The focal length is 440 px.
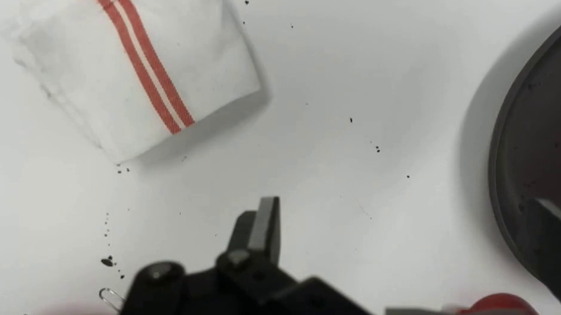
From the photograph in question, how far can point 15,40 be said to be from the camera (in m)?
0.395

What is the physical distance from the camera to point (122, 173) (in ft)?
1.551

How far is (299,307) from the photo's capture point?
0.090 m

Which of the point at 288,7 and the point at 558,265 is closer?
the point at 558,265

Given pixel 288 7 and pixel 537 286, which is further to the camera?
pixel 537 286

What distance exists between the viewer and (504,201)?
1.416ft

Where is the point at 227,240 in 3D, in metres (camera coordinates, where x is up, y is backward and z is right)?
(-0.091, -0.484, -0.057)

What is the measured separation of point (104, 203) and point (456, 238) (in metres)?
0.380

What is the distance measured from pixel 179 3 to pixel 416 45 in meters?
0.217

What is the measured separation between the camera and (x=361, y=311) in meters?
0.088

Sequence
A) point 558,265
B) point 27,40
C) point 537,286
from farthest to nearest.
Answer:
point 537,286 > point 27,40 > point 558,265

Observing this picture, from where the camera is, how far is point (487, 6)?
0.396 meters

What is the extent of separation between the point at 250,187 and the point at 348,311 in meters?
0.379

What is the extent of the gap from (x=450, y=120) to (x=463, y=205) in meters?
0.094

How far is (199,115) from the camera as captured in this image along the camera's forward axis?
401 millimetres

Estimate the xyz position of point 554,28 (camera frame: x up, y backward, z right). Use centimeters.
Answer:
(12.2, -39.7, 25.9)

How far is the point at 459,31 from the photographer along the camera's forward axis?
15.92 inches
